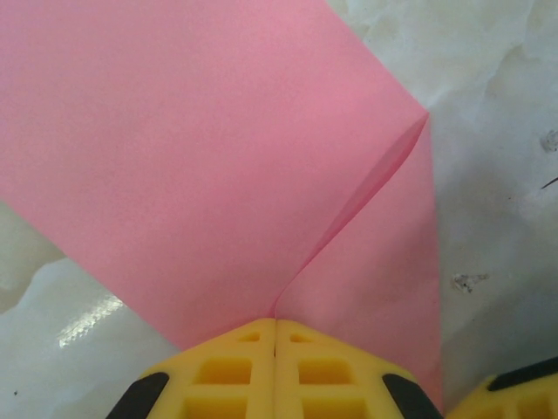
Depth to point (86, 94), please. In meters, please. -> Estimated at 0.088 m.
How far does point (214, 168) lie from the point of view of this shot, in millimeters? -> That's 92 mm.
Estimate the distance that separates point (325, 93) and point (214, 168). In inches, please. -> approx 1.5 in
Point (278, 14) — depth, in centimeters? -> Around 9.4 cm.
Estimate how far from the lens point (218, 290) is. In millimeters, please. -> About 93 mm.
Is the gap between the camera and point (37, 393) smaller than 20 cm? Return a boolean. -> true
